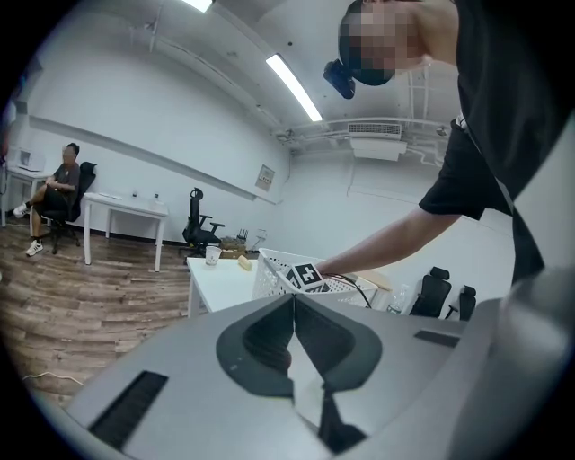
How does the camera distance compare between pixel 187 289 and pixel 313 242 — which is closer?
pixel 187 289

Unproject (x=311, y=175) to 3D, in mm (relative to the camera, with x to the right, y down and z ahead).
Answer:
(534, -1325, 3220)

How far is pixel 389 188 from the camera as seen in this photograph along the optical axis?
218.6 centimetres

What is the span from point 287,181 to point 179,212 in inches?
105.80

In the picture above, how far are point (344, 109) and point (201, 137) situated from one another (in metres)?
2.613

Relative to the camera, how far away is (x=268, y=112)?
7.095 ft

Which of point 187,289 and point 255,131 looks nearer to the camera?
point 187,289

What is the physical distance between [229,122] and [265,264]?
9.760 ft

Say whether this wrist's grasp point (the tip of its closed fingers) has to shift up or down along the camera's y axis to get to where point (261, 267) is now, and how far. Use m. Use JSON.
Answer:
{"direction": "down", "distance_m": 0.054}

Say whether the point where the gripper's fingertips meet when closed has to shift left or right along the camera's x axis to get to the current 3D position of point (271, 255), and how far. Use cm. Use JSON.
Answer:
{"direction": "left", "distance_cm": 6.8}

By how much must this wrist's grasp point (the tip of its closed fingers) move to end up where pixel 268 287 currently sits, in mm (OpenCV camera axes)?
(-60, 89, 198)

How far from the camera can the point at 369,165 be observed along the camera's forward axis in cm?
244.4

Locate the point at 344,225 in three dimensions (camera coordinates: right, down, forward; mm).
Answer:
(1094, -59, 2603)

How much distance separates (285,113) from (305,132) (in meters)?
0.627

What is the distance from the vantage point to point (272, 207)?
11.927 ft

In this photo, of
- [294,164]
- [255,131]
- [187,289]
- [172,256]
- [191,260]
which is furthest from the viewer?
[294,164]

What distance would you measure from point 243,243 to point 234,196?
106.9 centimetres

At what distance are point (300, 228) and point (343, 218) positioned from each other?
1013 mm

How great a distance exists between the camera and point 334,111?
6.753 feet

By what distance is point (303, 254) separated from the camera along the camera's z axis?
303.1cm

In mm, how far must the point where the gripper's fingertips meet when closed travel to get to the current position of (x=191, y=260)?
673

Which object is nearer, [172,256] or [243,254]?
[172,256]

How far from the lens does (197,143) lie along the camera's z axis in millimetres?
1848

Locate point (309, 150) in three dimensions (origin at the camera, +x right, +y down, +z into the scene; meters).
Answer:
(0.510, -2.033, 3.211)

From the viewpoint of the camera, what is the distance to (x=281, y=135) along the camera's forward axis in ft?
9.686

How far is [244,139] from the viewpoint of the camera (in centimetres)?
246.0

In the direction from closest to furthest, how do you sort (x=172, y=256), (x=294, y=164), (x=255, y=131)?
(x=172, y=256), (x=255, y=131), (x=294, y=164)
